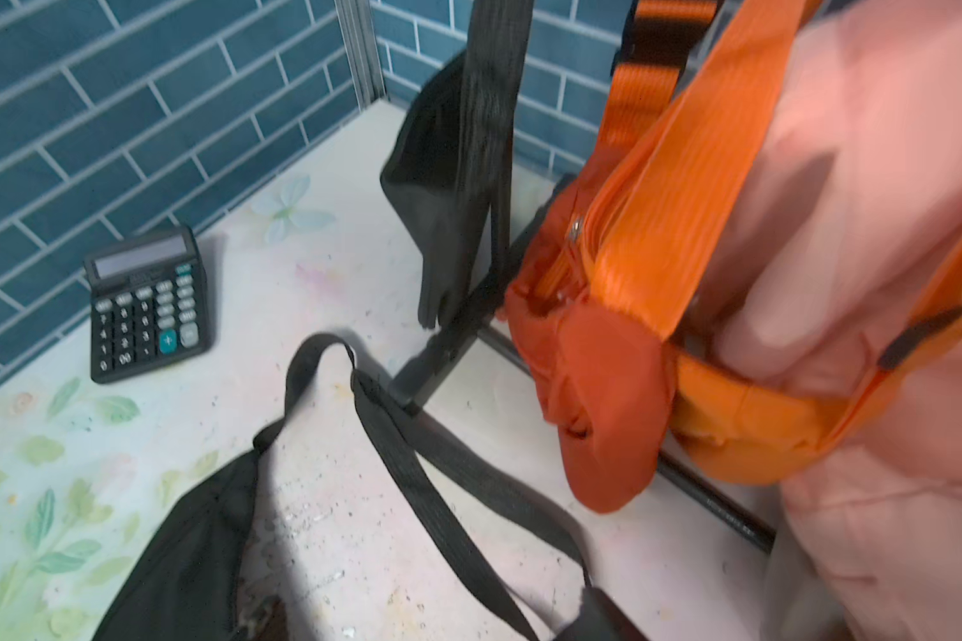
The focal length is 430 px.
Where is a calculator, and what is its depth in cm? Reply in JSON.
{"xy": [145, 274], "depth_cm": 46.0}
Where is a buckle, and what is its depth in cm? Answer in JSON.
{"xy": [656, 40], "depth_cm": 25.9}
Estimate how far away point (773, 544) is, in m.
0.30
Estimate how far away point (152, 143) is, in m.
0.48
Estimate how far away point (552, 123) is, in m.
0.48
